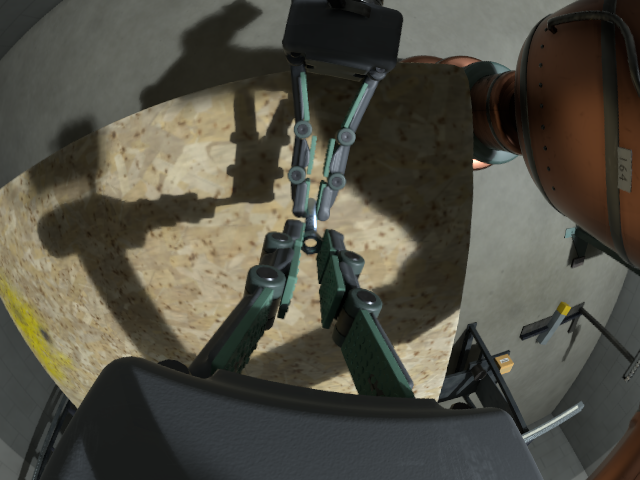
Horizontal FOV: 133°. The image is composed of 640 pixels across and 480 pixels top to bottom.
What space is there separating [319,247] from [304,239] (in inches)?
0.45

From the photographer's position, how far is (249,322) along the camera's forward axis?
0.082 meters

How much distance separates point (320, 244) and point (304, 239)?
0.011 m

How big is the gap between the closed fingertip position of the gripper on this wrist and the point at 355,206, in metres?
0.192

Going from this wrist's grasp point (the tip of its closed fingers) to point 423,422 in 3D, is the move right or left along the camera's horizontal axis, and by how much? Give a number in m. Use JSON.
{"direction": "right", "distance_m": 0.026}

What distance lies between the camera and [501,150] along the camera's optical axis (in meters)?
0.571

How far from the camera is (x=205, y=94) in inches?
11.23

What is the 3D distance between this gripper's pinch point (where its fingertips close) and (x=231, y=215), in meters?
0.213

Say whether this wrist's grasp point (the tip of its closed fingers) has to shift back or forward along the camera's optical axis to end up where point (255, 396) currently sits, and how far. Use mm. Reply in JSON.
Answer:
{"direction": "back", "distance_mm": 129}

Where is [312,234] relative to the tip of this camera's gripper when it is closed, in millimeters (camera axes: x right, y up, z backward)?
(1, 12, -9)

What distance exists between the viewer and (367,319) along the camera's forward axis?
10.2 centimetres

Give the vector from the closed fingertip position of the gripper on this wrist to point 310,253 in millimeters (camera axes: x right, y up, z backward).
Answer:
(0, 0, -14)

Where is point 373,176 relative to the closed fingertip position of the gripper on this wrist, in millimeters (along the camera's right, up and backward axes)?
(73, 88, -163)

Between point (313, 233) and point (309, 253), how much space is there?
1.4cm

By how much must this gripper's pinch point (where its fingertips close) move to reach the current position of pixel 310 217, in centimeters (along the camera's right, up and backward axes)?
(-0.2, 2.7, -5.2)

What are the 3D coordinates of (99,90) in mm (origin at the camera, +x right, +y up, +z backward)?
(-1182, 801, -980)

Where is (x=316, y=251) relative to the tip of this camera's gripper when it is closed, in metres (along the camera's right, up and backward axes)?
(0.004, 0.001, -0.013)

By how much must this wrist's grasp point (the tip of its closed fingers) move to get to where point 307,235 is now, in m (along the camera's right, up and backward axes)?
(-0.002, 0.012, -0.009)

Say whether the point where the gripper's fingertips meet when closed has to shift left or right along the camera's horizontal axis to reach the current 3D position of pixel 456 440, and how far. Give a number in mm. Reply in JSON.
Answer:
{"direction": "right", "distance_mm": 32}

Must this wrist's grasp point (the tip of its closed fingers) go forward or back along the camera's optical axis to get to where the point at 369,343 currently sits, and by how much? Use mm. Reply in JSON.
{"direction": "back", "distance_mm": 76}
